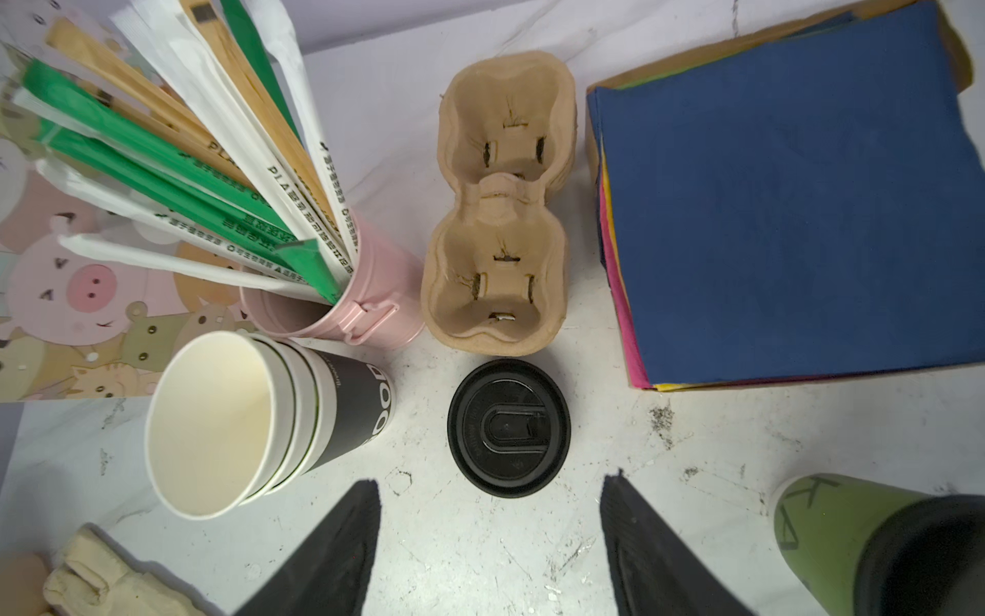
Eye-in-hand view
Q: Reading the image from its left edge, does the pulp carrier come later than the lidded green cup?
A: No.
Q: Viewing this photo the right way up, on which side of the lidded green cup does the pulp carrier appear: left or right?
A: Left.
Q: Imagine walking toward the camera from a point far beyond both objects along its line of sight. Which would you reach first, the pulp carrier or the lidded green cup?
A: The pulp carrier.
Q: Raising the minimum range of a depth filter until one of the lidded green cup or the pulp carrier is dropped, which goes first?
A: The lidded green cup.
